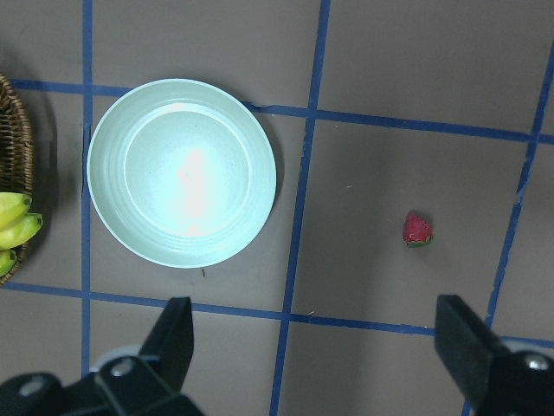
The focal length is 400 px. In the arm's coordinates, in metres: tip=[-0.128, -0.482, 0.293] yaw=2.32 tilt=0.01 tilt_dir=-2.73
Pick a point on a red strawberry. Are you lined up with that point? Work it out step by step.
Red strawberry: at (418, 233)
Spot straight below the gripper: (299, 189)
Error right in the picture ≈ 0.125 m
Error up in the picture ≈ -0.045 m
Picture right, in the arm's axes = (cos(yaw), sin(yaw)) = (cos(2.32), sin(2.32)) = (-0.681, 0.732)
Picture up, in the arm's axes = (-sin(yaw), cos(yaw)) = (-0.732, -0.681)
Move = error right × picture right + error up × picture up = 0.125 × (-0.681, 0.732) + (-0.045) × (-0.732, -0.681) = (-0.052, 0.122) m
Goal = tip + move = (-0.128, -0.482) + (-0.052, 0.122) = (-0.180, -0.360) m
Length of the move = √((-0.052)² + 0.122²) = 0.133 m
Lined up (within 0.02 m)? 0.133 ≥ 0.02, so no
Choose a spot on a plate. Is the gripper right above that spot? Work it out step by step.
Plate: at (182, 162)
Spot straight below the gripper: (299, 189)
Error right in the picture ≈ -0.127 m
Error up in the picture ≈ 0.034 m
Picture right, in the arm's axes = (cos(yaw), sin(yaw)) = (cos(2.32), sin(2.32)) = (-0.681, 0.732)
Picture up, in the arm's axes = (-sin(yaw), cos(yaw)) = (-0.732, -0.681)
Move = error right × picture right + error up × picture up = -0.127 × (-0.681, 0.732) + 0.034 × (-0.732, -0.681) = (0.062, -0.116) m
Goal = tip + move = (-0.128, -0.482) + (0.062, -0.116) = (-0.066, -0.598) m
Length of the move = √(0.062² + (-0.116)²) = 0.132 m
Lined up (within 0.02 m)? 0.132 ≥ 0.02, so no
